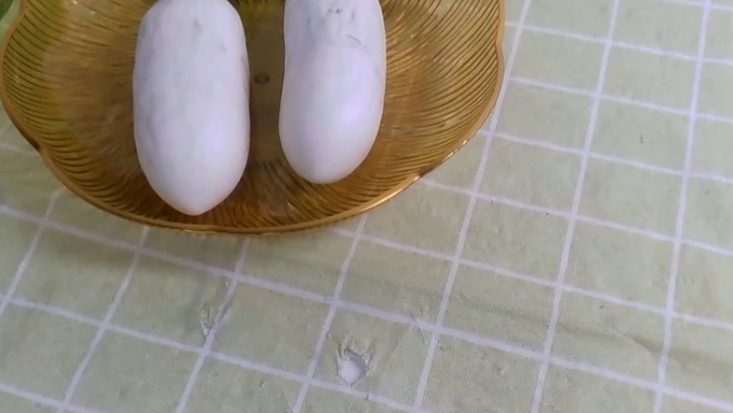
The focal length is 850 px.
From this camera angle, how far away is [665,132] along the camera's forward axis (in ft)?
1.44

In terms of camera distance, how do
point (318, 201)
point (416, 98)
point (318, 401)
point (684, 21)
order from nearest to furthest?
point (318, 401) → point (318, 201) → point (416, 98) → point (684, 21)

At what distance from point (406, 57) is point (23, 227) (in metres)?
0.21

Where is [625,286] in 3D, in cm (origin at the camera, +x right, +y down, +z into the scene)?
(11.7, 3.6, 38.7)

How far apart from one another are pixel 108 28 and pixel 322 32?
5.34 inches

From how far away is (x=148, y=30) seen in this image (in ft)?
1.34

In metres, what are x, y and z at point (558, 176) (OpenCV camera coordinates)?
(0.094, -0.015, 0.422)

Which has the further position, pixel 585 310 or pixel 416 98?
pixel 416 98

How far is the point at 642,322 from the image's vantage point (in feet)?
1.23

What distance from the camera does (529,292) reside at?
38.4 cm

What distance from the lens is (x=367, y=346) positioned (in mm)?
367

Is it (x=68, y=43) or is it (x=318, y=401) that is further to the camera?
(x=68, y=43)

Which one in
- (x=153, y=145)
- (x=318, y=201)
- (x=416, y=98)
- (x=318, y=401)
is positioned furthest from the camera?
(x=416, y=98)

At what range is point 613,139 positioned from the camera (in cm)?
43.5

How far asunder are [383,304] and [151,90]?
0.14 meters

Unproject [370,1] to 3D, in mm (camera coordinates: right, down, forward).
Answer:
(2, -98, 417)

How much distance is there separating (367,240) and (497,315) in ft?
0.23

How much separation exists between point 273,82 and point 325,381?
17.3 centimetres

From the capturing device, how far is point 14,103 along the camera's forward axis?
0.40 meters

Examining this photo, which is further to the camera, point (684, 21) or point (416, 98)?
point (684, 21)

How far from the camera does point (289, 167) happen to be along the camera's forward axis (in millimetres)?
418

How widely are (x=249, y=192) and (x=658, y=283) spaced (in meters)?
0.19

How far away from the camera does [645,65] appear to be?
0.47 metres
